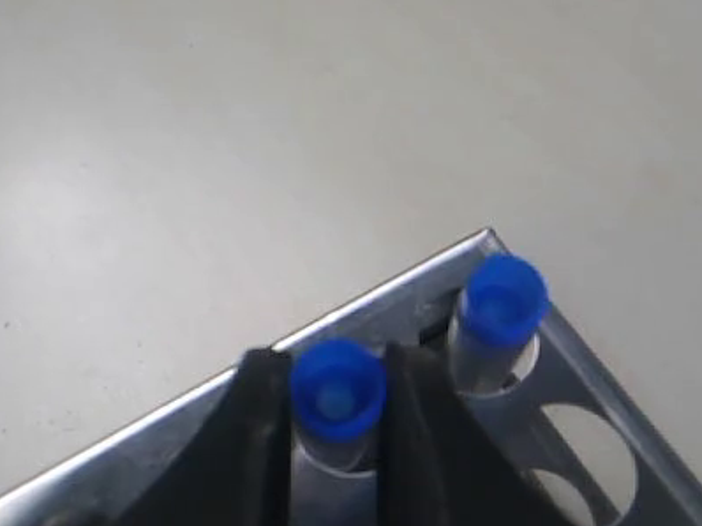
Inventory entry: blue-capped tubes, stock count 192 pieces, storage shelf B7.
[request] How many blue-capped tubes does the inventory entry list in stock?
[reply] The entry lists 192 pieces in stock.
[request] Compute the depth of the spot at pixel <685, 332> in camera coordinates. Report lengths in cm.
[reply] approximately 25.3 cm
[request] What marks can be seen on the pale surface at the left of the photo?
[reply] There are a few small dark specks on it.
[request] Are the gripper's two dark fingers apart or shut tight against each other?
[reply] The fingers are apart, with a blue-topped item between them.
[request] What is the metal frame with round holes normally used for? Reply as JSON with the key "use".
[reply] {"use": "holding tubes or vials upright"}
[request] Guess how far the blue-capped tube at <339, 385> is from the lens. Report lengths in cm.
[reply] approximately 10.9 cm
